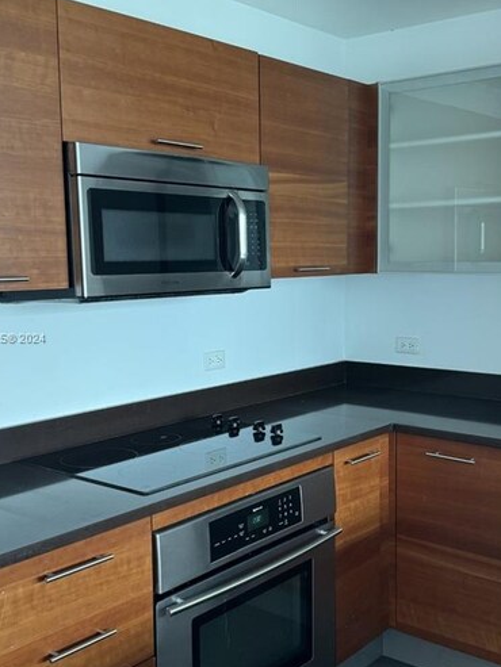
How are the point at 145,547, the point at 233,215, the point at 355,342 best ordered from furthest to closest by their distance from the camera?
the point at 355,342
the point at 233,215
the point at 145,547

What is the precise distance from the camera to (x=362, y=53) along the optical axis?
3.37 meters

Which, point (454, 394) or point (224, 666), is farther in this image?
point (454, 394)

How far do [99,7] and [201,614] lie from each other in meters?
1.71

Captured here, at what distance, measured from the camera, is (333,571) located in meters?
2.49

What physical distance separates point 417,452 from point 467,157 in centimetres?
108

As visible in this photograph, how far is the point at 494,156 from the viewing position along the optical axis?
272cm

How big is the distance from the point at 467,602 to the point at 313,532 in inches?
24.6

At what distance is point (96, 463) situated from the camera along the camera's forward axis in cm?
227

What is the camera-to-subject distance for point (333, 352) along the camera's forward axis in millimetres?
3490

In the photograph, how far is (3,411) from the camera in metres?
2.27

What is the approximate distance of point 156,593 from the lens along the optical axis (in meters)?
1.95

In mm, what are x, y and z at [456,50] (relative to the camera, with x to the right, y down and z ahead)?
(821, -1123, 3081)

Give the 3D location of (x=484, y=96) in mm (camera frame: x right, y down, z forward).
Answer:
(823, -835, 2727)

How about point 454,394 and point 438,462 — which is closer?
point 438,462

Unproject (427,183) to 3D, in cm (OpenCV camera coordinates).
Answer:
(67, -57, 294)

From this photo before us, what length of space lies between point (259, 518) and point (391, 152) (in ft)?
5.20

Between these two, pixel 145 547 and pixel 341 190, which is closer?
pixel 145 547

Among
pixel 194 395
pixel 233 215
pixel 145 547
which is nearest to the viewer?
pixel 145 547

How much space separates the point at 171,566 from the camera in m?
1.96

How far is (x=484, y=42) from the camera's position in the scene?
3005mm

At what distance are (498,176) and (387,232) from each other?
1.66 feet

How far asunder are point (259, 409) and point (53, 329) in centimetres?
92
